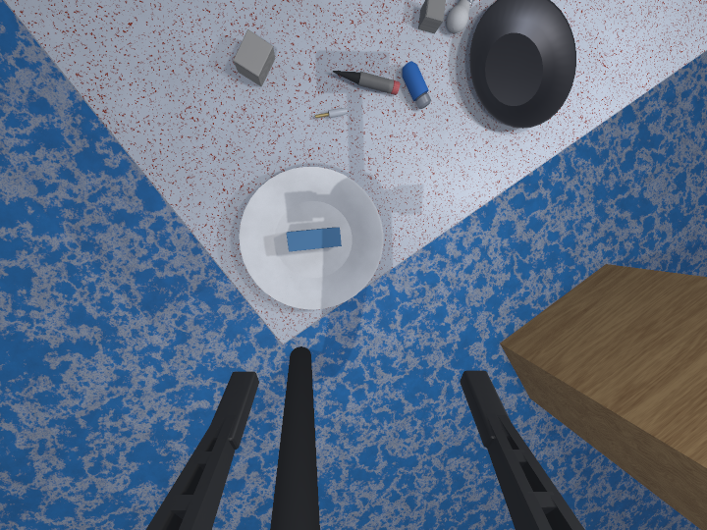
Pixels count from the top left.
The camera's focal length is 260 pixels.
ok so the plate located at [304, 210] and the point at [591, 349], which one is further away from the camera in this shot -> The point at [591, 349]
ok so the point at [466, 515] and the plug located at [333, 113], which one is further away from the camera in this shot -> The point at [466, 515]
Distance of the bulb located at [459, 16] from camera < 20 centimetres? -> No
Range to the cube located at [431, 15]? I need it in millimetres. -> 316 millimetres
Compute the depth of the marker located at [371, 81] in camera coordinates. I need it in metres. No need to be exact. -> 0.32 metres
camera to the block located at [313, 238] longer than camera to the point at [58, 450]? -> No
